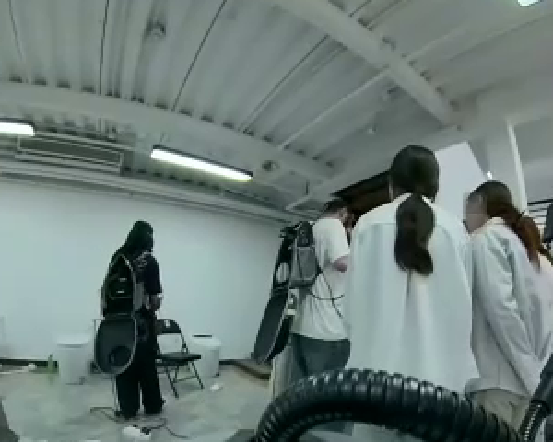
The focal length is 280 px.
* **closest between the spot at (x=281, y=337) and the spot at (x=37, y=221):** The spot at (x=281, y=337).
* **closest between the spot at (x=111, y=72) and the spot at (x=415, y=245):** The spot at (x=415, y=245).
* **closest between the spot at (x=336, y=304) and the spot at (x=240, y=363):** The spot at (x=336, y=304).
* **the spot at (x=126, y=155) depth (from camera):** 3.51 m.
